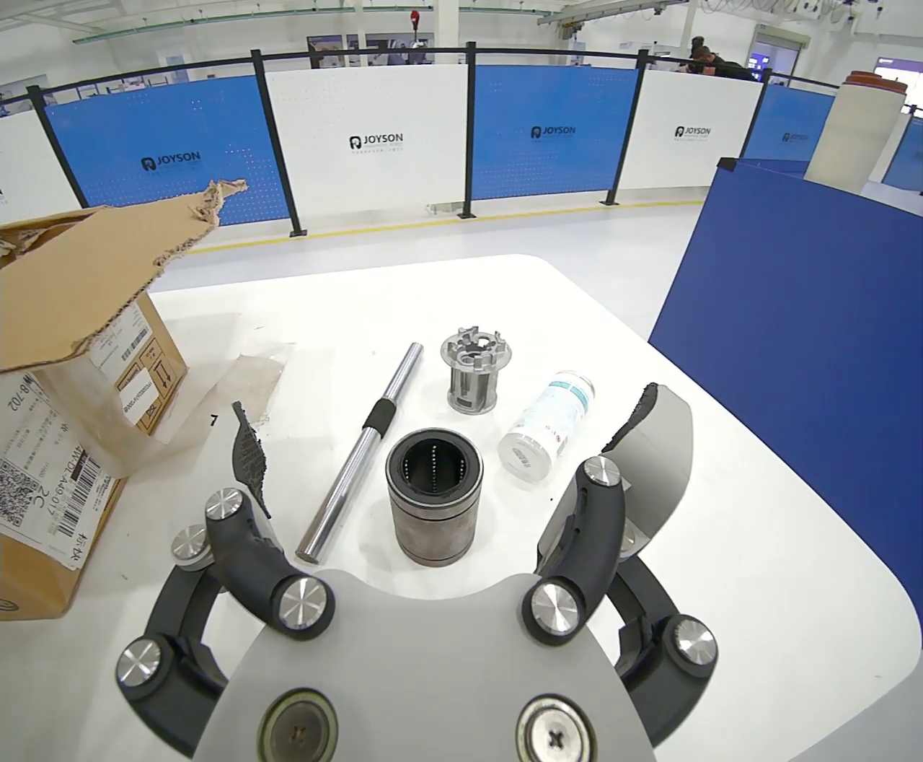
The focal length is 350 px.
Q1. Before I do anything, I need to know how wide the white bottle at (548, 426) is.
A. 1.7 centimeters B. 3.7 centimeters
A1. B

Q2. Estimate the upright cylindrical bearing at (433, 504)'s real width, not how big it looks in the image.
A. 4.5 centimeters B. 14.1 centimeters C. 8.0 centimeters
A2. A

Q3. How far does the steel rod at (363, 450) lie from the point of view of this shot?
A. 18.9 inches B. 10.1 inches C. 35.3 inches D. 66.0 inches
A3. B

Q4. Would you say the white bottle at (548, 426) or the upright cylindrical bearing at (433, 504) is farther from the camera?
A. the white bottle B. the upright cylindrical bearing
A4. A

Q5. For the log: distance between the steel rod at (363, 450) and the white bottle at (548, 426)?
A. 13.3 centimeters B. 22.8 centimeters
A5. A

